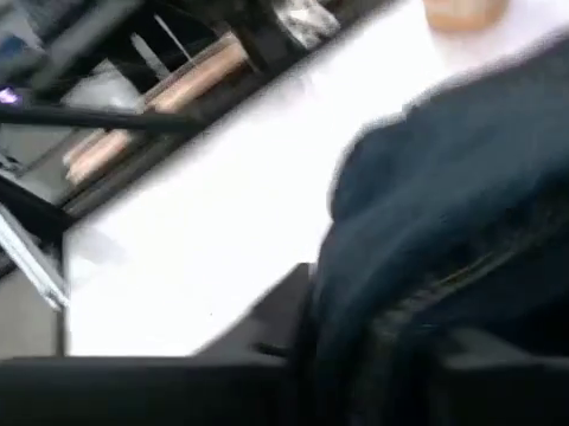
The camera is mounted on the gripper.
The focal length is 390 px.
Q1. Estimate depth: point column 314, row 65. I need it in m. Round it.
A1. 0.48 m

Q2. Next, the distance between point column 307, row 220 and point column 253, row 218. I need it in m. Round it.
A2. 0.06 m

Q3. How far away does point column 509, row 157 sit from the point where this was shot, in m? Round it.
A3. 0.08 m

